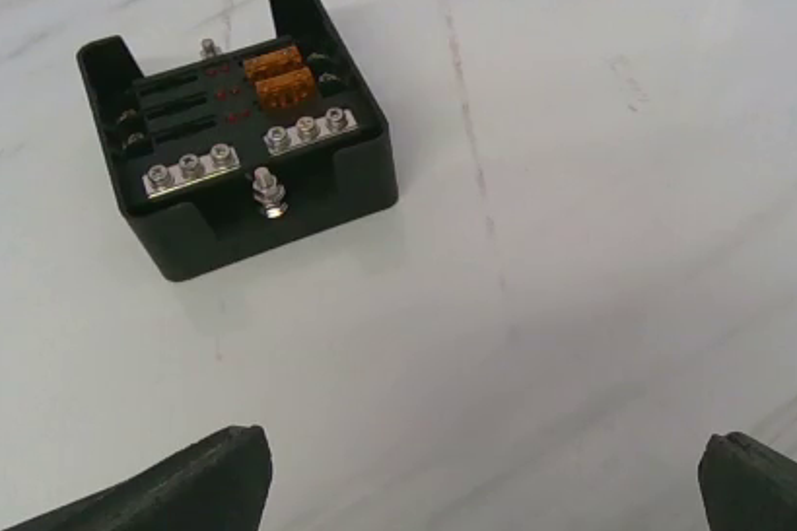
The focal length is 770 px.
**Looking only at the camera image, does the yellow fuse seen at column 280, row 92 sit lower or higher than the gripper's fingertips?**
higher

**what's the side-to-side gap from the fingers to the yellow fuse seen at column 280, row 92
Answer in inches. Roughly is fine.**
3 in to the left

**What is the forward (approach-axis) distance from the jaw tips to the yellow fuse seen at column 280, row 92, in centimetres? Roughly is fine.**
15 cm

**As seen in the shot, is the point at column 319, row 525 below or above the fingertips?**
below

